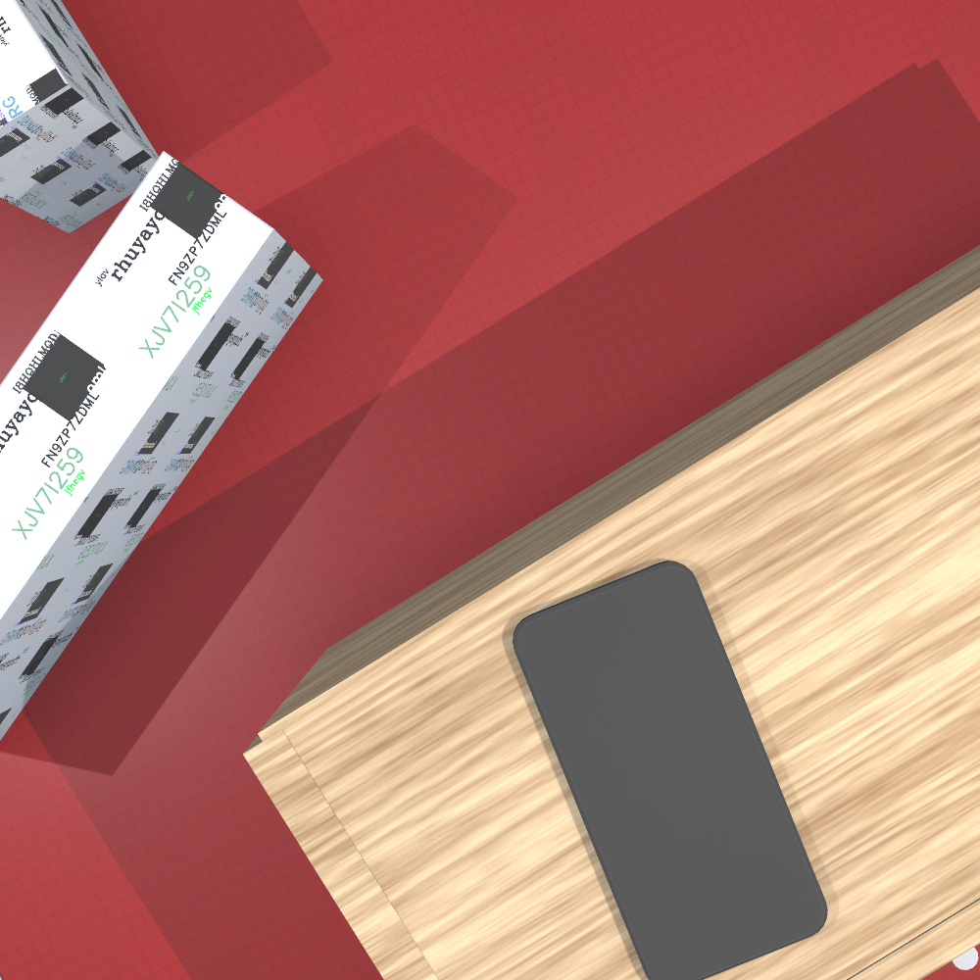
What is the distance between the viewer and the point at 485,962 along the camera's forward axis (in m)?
0.571

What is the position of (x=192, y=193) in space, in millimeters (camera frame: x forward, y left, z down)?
(621, 120, -119)

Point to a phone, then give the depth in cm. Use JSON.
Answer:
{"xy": [669, 774], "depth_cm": 56.1}

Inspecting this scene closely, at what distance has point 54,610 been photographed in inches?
28.27

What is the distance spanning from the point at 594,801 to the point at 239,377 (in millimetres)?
313

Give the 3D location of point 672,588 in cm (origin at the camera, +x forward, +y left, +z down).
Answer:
(56.0, -6.6, 3.6)

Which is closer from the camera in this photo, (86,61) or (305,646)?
(86,61)

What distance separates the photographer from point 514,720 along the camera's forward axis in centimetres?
56.9

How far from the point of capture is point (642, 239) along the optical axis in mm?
808

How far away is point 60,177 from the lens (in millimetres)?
716

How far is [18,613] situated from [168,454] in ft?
0.371

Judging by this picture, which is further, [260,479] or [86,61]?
[260,479]

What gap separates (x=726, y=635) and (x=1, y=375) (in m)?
0.435

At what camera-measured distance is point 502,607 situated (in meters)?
0.568

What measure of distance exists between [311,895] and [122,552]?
207 millimetres

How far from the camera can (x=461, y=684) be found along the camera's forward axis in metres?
0.569

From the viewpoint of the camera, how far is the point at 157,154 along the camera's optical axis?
2.643 feet

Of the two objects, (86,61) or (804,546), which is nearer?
(804,546)
